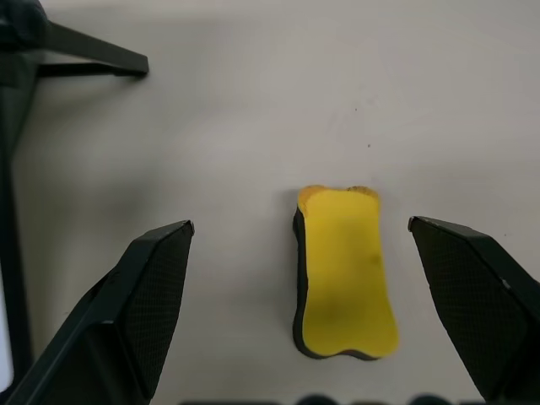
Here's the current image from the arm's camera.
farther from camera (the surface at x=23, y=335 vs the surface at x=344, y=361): The surface at x=344, y=361
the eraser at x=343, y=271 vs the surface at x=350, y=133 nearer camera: The eraser at x=343, y=271
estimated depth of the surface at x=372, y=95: 203 mm
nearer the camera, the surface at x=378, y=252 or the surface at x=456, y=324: The surface at x=456, y=324
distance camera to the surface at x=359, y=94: 203 mm
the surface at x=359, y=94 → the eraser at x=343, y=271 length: 119 mm
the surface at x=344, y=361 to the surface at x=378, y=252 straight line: 47 mm
